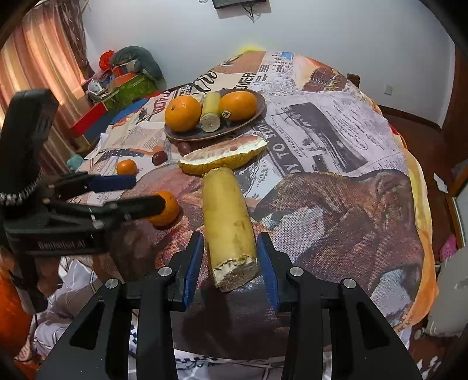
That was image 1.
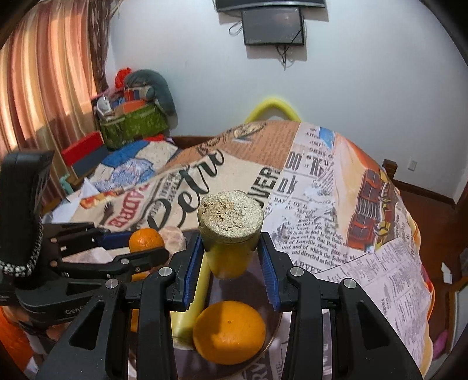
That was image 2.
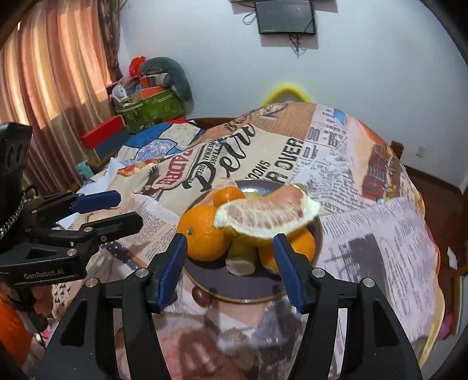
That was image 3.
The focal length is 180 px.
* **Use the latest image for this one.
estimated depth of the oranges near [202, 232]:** 186 mm
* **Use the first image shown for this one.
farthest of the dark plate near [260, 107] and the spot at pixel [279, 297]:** the dark plate near [260, 107]
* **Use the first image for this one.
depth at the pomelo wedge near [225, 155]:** 205 mm
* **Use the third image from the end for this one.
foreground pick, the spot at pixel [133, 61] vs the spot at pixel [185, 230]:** the spot at pixel [185, 230]
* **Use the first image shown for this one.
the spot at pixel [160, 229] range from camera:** 174 mm
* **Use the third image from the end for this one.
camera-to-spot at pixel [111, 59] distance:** 1146 mm
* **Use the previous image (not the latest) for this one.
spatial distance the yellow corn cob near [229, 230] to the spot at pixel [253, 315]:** 93 mm
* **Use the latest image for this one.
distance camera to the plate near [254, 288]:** 179 mm
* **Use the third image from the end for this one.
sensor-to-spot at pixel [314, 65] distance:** 463 mm
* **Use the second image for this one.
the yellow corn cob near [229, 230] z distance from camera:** 90 mm
